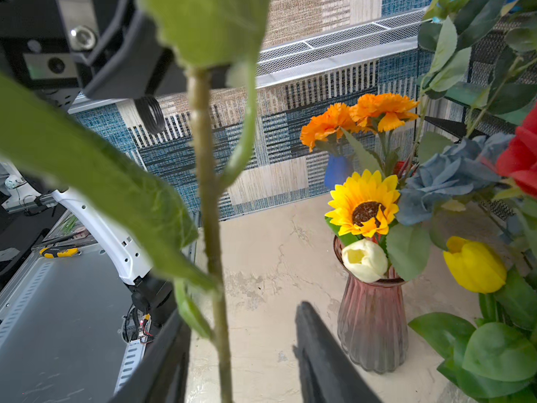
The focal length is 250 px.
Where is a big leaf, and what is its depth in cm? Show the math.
Location: (499, 355)
Edge pixels: (494, 379), (512, 328)
Apparent size = √((512 − 494)² + (379 − 328)²) = 54 px
Physical size ≈ 3.8 cm
Depth = focal length × physical size ÷ apparent size = 250 × 3.8 ÷ 54 = 17.6 cm
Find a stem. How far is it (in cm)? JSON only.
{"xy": [199, 118], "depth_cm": 6.0}
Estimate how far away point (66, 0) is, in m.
0.084
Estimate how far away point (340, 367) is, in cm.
6.4
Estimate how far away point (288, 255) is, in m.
0.606
